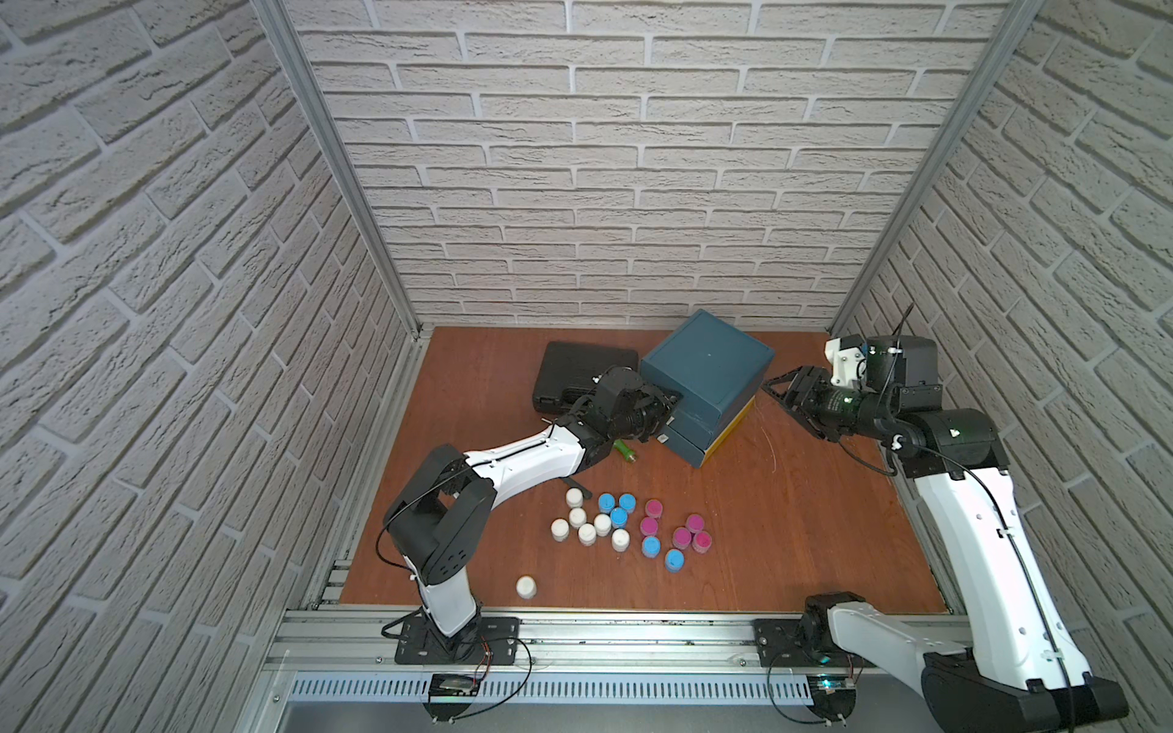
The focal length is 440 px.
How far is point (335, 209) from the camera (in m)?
0.908
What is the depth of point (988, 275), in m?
0.773
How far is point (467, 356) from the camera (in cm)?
117.2
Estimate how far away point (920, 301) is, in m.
0.940
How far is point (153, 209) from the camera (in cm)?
52.9
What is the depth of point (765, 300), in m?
1.201
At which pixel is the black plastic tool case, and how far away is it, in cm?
(556, 364), 108.8 cm
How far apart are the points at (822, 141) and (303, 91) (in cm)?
97.3
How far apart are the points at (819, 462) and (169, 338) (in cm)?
113.4
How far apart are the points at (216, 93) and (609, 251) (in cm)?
72.9
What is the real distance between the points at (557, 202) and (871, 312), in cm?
82.5
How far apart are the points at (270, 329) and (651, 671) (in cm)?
84.3
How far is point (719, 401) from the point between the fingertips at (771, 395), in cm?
12.4
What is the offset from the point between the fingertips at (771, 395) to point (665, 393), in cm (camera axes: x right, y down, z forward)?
-14.7, 0.4, 13.2
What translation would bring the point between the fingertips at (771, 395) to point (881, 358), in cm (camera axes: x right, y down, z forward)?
5.4, -5.3, -18.6
